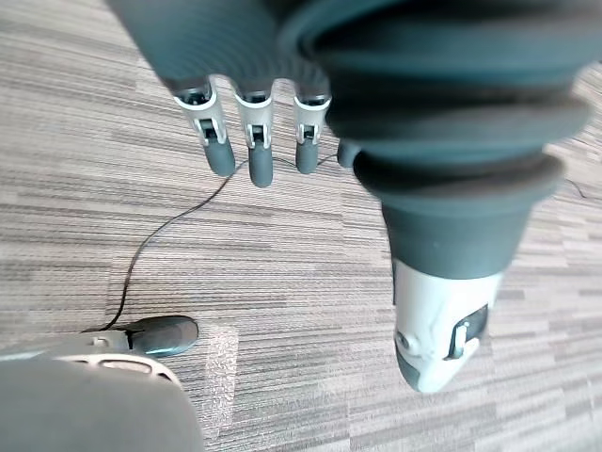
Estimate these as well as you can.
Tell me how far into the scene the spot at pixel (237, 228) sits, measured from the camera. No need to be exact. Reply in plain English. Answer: 62 centimeters, roughly.
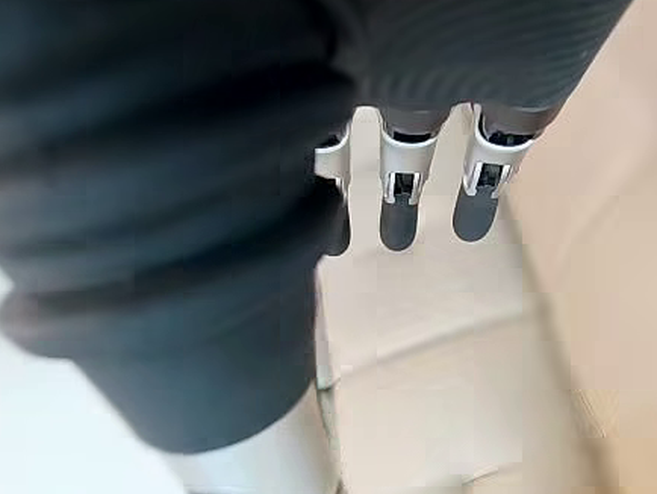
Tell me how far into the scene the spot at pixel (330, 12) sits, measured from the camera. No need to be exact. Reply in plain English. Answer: 5 centimeters, roughly.
